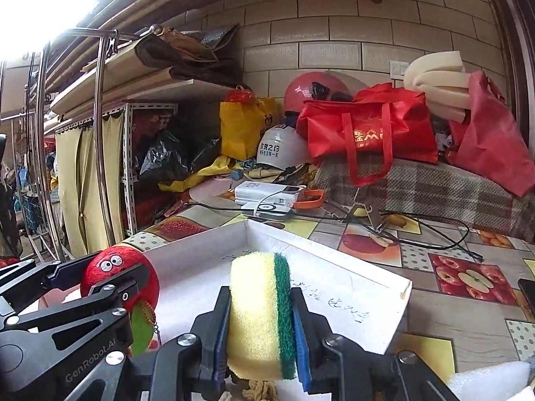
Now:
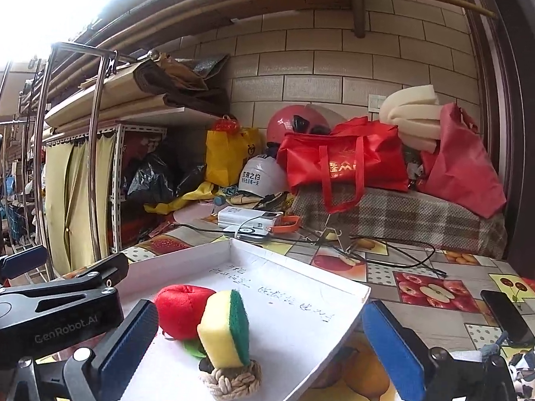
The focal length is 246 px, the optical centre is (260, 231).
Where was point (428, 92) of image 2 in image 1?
[454, 58]
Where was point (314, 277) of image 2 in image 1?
[346, 265]
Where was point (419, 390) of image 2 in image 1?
on the gripper
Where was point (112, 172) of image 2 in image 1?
[122, 152]
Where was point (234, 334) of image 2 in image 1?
moved
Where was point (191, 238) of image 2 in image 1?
[206, 217]
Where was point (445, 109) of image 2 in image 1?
[473, 77]
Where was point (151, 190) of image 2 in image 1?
[163, 169]
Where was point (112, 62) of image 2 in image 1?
[112, 41]
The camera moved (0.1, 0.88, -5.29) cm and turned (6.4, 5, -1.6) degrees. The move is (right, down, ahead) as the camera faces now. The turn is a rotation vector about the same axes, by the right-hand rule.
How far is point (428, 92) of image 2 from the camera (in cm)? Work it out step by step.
In image 1: (454, 58)
Lens distortion: too large to triangulate
Depth by eye ≈ 54.1 cm
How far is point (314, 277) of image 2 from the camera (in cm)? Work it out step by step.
In image 1: (346, 265)
Lens distortion: small
With the camera's turn undone = (346, 265) rotated by (-6.4, -5, 1.6) degrees = (323, 294)
Parallax in y = 294 − 277 = 17 px
Pixels from centre = 294 − 231 = 63 px
Depth = (focal length × move down − pixels from centre × move ahead) ÷ parallax = (246 × 0.88 − 63 × (-5.29)) ÷ 17 = (216.48 − (-333.27)) ÷ 17 = 549.75 ÷ 17 = 32.3 cm
